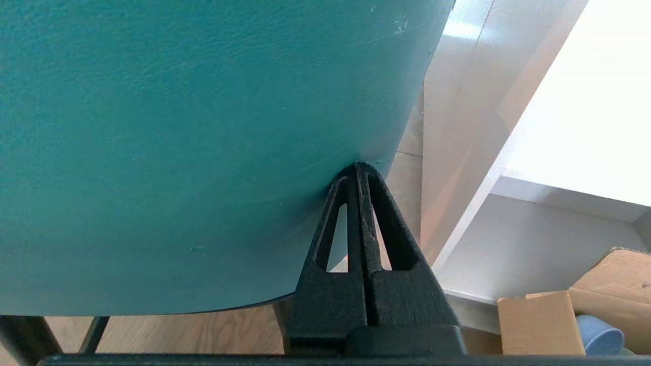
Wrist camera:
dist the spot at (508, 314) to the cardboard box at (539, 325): 5.4cm
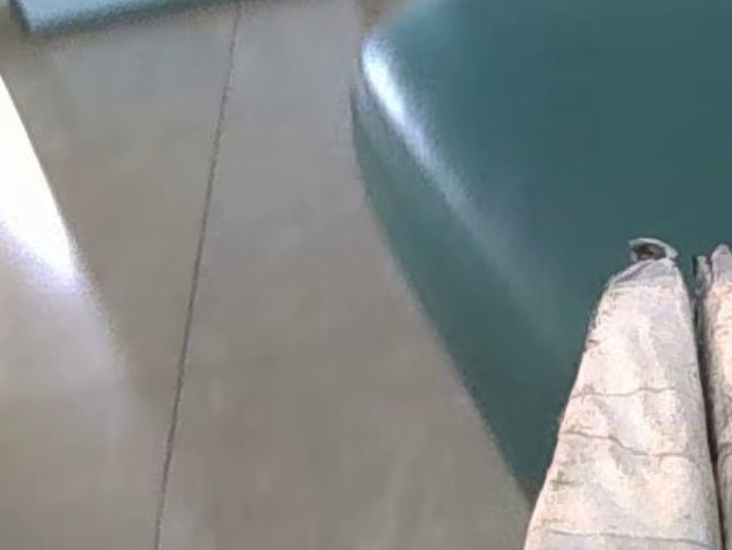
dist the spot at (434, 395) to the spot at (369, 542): 19.4cm
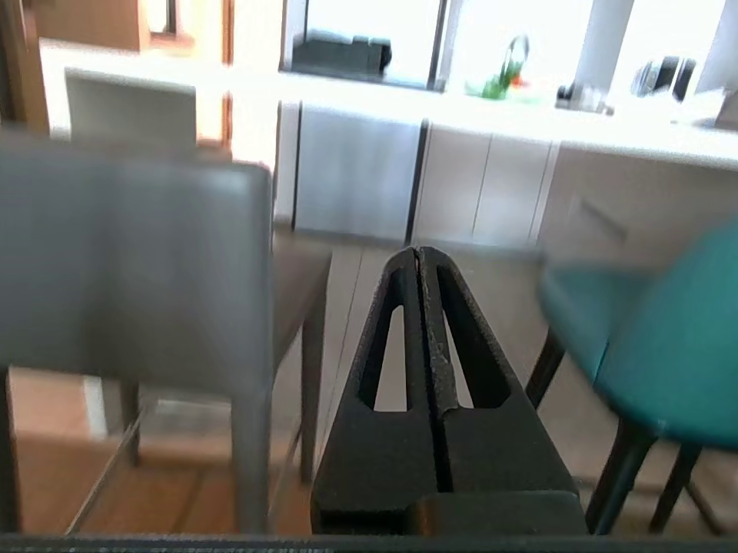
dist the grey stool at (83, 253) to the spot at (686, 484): 113.1cm
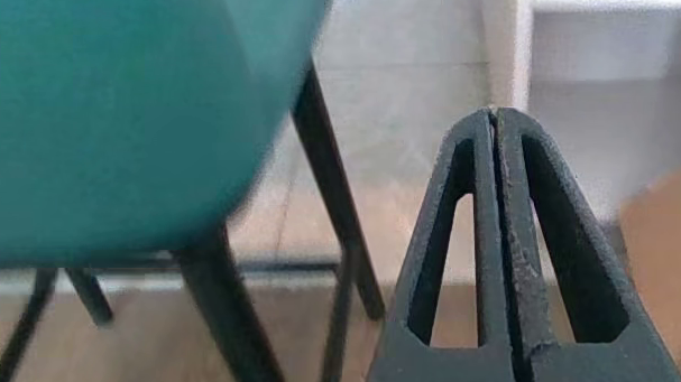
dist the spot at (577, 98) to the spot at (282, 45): 81.8cm
